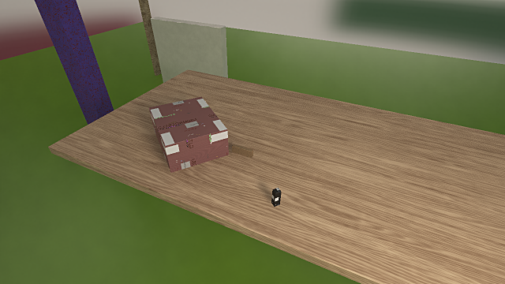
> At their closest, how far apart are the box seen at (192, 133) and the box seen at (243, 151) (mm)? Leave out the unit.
16
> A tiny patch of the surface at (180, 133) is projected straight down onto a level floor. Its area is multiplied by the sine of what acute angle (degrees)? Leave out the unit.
90
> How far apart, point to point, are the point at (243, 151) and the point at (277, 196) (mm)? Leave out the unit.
221
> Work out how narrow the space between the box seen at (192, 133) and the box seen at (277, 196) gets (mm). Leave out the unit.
229
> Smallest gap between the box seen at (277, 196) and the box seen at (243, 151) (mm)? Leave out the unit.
184
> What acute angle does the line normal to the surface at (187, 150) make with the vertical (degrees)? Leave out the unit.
90
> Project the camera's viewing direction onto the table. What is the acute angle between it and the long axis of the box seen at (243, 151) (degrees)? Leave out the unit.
66
